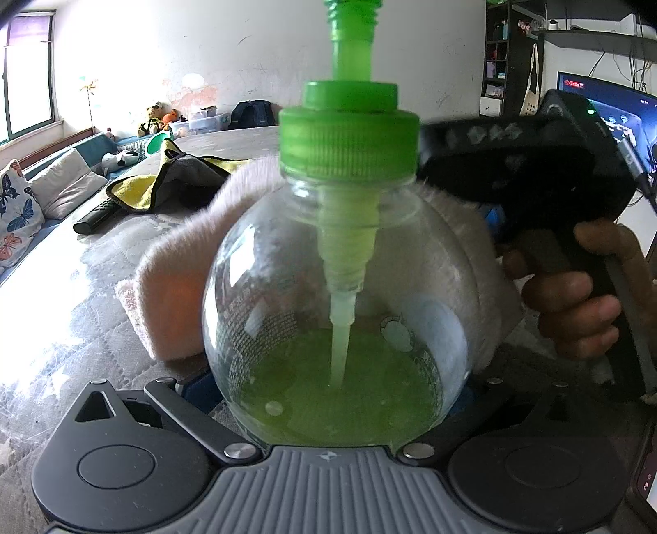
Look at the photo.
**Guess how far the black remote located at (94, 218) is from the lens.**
30.4cm

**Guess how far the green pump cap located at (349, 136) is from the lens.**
6.2cm

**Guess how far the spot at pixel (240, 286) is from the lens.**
8.2cm

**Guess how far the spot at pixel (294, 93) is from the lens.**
211.3cm

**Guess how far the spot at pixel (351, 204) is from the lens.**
7.3cm

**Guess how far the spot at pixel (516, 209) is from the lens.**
12.2cm

